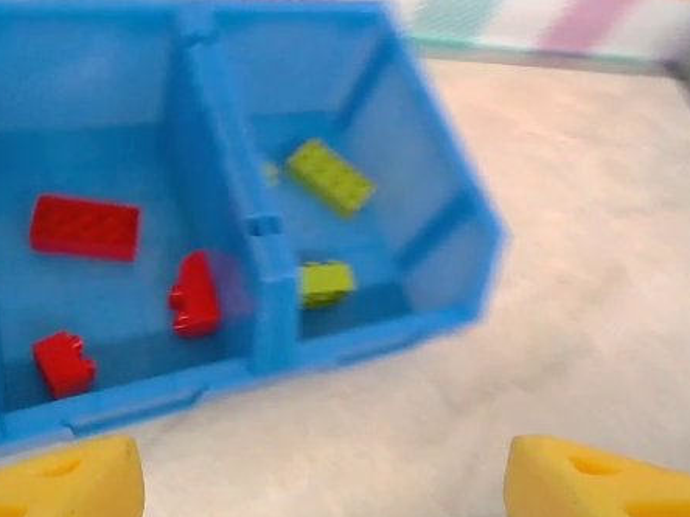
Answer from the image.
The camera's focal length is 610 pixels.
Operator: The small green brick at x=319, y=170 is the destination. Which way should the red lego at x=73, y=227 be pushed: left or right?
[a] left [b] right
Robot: [b]
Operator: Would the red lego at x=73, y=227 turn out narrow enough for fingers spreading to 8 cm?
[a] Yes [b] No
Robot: [a]
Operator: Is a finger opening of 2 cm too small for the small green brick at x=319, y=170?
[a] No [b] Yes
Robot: [b]
